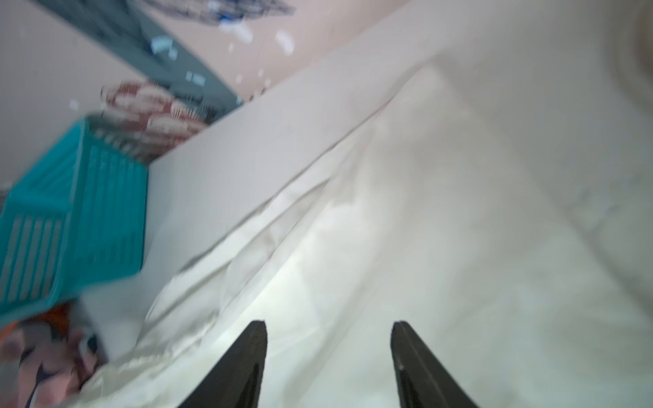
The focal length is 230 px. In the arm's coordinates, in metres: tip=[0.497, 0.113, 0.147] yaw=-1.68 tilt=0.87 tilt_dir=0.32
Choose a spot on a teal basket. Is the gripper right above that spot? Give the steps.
Teal basket: pixel (73, 211)
Where the gripper would land: (391, 304)
Offset right in the picture ≈ -0.387 m
Offset up in the picture ≈ 0.096 m
Picture right, in the arm's axes = (cos(yaw), sin(yaw)) = (cos(-1.68), sin(-1.68)) = (-0.109, -0.994)
Picture up, in the arm's axes = (-sin(yaw), cos(yaw)) = (0.994, -0.109)
Move = offset right × picture right + offset up × picture up = -0.387 × (-0.109, -0.994) + 0.096 × (0.994, -0.109) = (0.138, 0.374) m
Goal = tip + move = (0.497, 0.113) + (0.138, 0.374) = (0.635, 0.487) m
Distance to move = √(0.138² + 0.374²) = 0.399 m
Lined up (within 0.02 m)? 0.399 ≥ 0.02, so no
